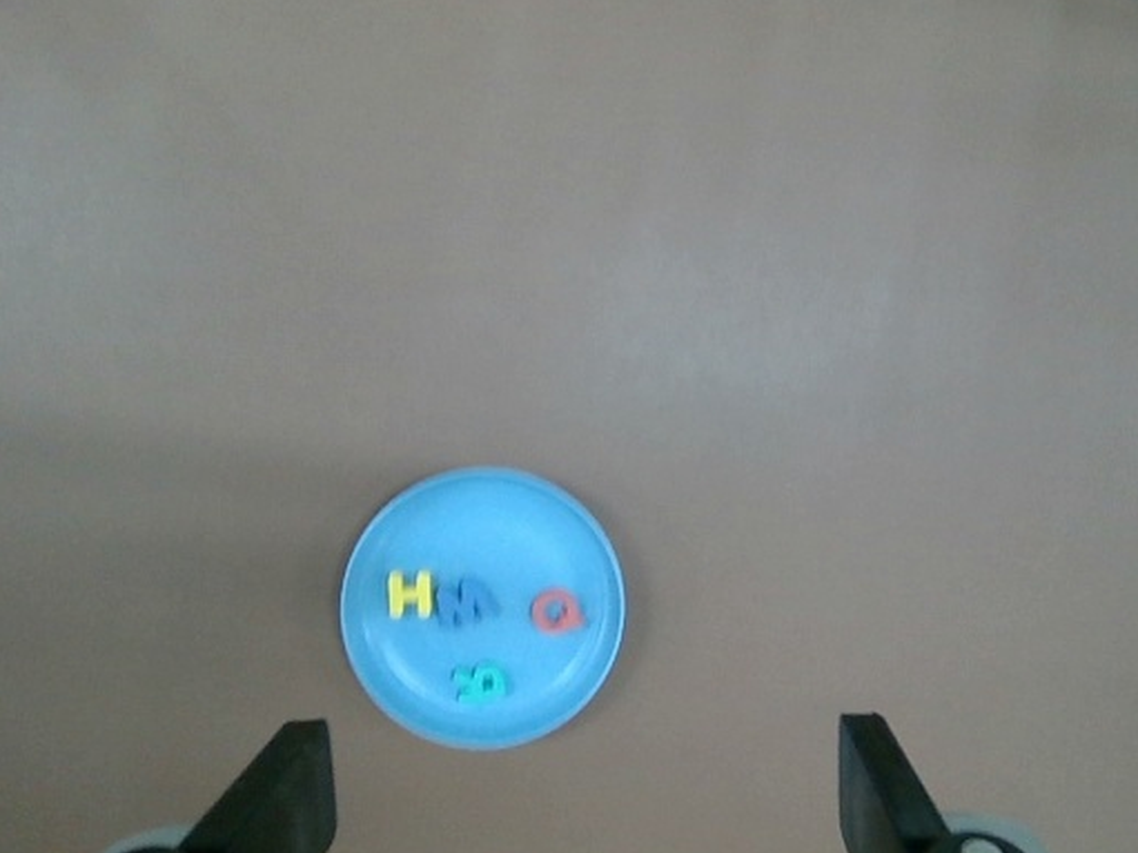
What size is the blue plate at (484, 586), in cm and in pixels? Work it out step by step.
True span ≈ 19.9 cm
Opposite edges: (341, 608), (624, 608)
Span in pixels = 624 - 341 = 283 px
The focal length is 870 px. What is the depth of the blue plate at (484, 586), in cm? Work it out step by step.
Depth = focal length * true span / span in pixels = 870 * 19.9 / 283 = 61.2 cm
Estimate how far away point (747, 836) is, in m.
0.648
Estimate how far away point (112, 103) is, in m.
0.597
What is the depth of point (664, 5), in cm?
62.2
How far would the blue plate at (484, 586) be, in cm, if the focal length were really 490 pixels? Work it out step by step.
Depth = focal length * true span / span in pixels = 490 * 19.9 / 283 = 34.5 cm
